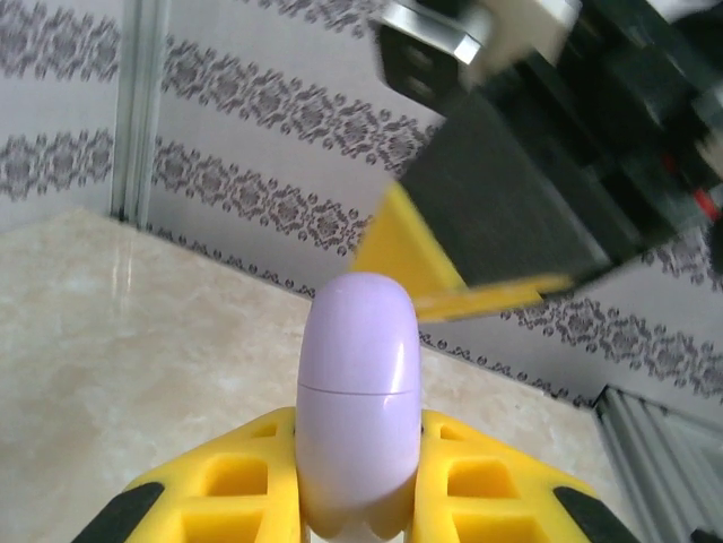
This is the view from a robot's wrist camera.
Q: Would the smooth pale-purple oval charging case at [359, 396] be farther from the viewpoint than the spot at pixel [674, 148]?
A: No.
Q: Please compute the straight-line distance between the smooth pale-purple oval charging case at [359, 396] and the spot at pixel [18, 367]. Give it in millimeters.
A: The distance is about 386 millimeters.
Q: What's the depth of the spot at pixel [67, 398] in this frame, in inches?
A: The depth is 13.0 inches.
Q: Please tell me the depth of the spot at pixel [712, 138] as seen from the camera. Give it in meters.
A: Somewhere near 0.098 meters.
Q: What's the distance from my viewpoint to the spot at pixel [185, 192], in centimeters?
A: Approximately 64.7 centimeters.
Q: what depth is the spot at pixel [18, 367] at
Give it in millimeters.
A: Somewhere near 343 millimeters.
